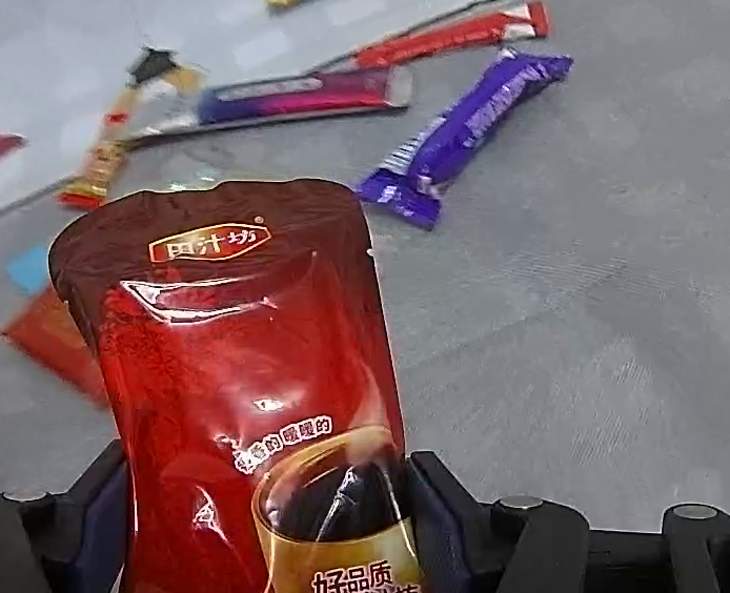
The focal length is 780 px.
**Could you estimate how far the surface at (x=572, y=122) is from the camera?
A) 635 mm B) 1197 mm C) 337 mm**
C

**Could you estimate how far the surface at (x=36, y=187) is from the camera?
A) 238 mm B) 428 mm**
B

**Could you estimate how far the surface at (x=388, y=420) is from the camera?
A) 274 mm B) 518 mm C) 145 mm D) 77 mm**
C

**Could you estimate how far the surface at (x=312, y=319) is from the camera?
A) 148 mm B) 249 mm**
A

**Could you estimate how far the surface at (x=620, y=101) is from the camera?
A) 336 mm B) 677 mm**
A

**Could you estimate how far the surface at (x=721, y=391) is from the camera?
A) 238 mm B) 901 mm C) 1752 mm D) 463 mm**
A

**What distance separates the surface at (x=542, y=33) from the camera?
A) 377 mm B) 214 mm C) 122 mm**
A

